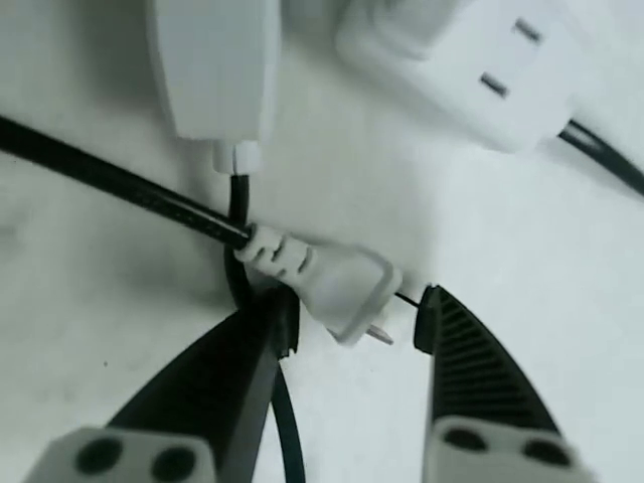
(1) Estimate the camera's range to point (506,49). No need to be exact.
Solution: 9 cm
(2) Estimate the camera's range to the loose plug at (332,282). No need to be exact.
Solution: 11 cm
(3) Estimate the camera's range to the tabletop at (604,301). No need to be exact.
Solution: 15 cm
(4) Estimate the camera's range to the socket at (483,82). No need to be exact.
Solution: 9 cm
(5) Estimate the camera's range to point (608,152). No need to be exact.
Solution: 12 cm
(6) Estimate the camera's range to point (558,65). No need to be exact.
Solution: 10 cm
